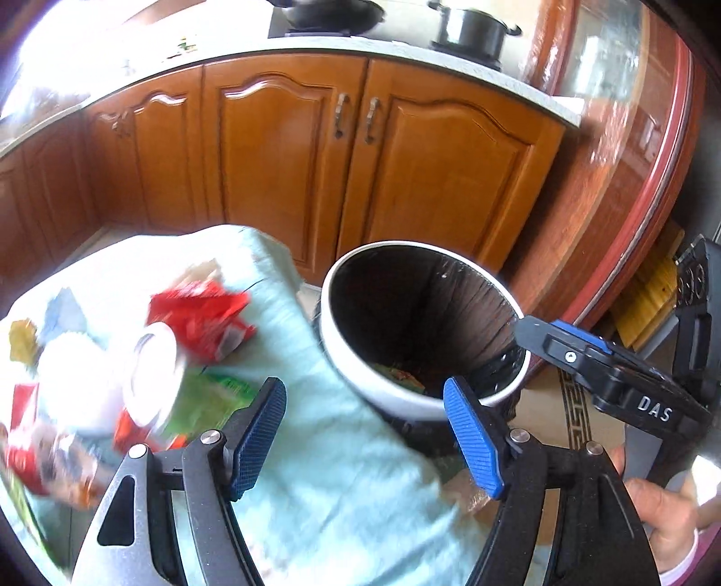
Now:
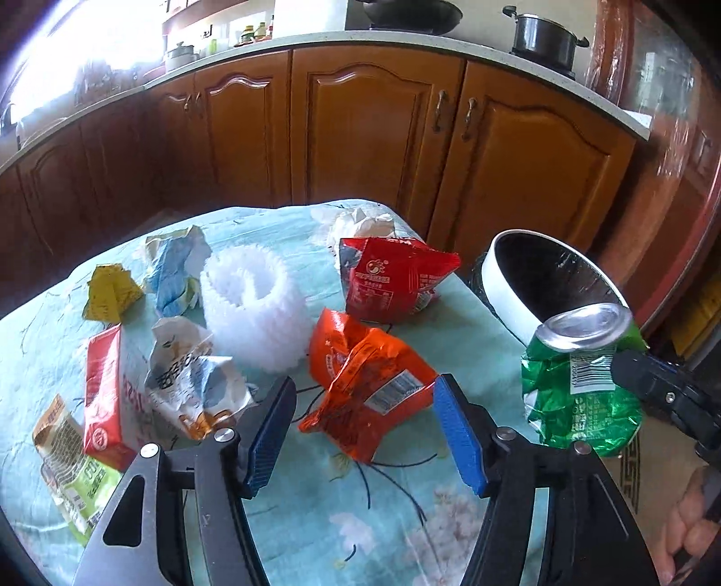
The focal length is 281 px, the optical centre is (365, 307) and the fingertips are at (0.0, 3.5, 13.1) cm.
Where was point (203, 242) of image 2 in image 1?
[73, 300]
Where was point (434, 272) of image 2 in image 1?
[218, 317]
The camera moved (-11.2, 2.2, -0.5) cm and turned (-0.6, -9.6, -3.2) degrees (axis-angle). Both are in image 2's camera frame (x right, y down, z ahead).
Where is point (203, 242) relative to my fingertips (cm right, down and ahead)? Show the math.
Same point in image 1: (73, 300)
Lens distortion: too large to triangulate
Depth: about 19.1 cm
Right of the camera: about -12.8 cm
Down from the camera: about -5.2 cm
From the fingertips = (right, down, depth) - fingertips = (-12.8, -5.2, 19.1) - (0.0, 3.5, 13.1) = (-12.8, -8.7, 6.0) cm
If I closed now, would that point be between the fingertips? no
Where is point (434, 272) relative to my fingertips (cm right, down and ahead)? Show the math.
Same point in image 1: (218, 317)
Lens distortion: too large to triangulate
Depth: about 17.7 cm
Right of the camera: about 4.5 cm
Down from the camera: about -2.2 cm
From the fingertips = (right, down, depth) - fingertips = (4.5, -2.2, 17.7) - (0.0, 3.5, 13.1) = (4.5, -5.7, 4.6) cm
If I closed now, would that point be between the fingertips? no
